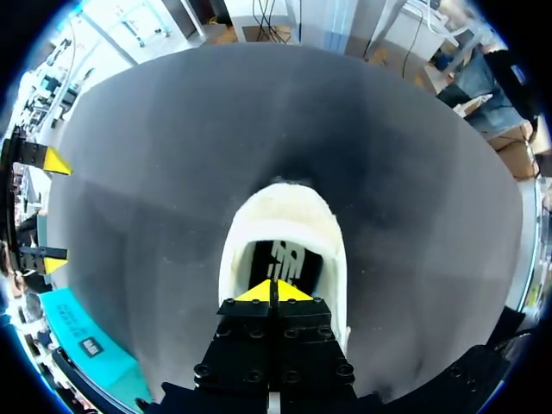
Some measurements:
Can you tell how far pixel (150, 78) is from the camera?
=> about 22.1 cm
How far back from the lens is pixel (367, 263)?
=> about 18.0 cm
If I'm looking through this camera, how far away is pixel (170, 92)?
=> about 21.2 cm
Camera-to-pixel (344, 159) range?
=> about 18.7 cm
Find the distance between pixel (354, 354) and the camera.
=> about 17.5 cm
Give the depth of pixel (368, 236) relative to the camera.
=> about 18.2 cm
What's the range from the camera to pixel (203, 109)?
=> about 20.4 cm
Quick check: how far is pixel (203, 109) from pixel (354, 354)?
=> about 39.1 cm
